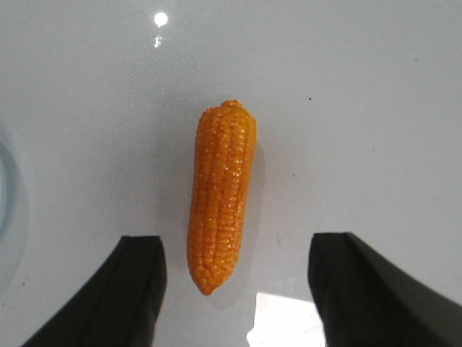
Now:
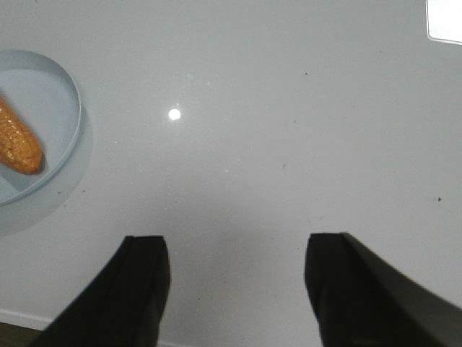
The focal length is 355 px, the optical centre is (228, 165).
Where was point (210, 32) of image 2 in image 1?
[175, 30]
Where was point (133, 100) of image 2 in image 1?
[75, 148]
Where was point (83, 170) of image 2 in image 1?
[19, 256]
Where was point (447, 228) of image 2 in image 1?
out of view
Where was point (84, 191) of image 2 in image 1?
[24, 284]
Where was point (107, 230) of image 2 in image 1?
hidden
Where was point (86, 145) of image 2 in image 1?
[19, 219]
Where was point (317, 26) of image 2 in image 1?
[329, 16]
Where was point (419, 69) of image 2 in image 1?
out of view
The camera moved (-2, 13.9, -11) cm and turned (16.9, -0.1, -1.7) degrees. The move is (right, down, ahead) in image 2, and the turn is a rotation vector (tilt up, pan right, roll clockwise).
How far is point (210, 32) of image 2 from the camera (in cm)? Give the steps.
Same point in image 1: (175, 30)
Lens distortion: small
With the camera's turn undone = (175, 30) rotated by (-16.9, 0.1, 1.7) degrees = (181, 139)
Shift in y = 139 − 32 = 107 px
Pixels from centre = 139 − 165 = -26 px
Depth = (focal length × move down − pixels from centre × move ahead) / shift = (355 × 13.9 − (-26) × (-11)) / 107 = (4934.5 − 286) / 107 = 4648.5 / 107 = 43.4 cm
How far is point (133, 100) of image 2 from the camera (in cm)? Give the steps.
Same point in image 1: (75, 148)
Lens distortion: small
With the camera's turn undone = (75, 148) rotated by (-16.9, 0.1, 1.7) degrees = (70, 250)
Shift in y = 250 − 100 = 150 px
Pixels from centre = 250 − 165 = 85 px
Depth = (focal length × move down − pixels from centre × move ahead) / shift = (355 × 13.9 − 85 × (-11)) / 150 = (4934.5 − (-935)) / 150 = 5869.5 / 150 = 39.1 cm
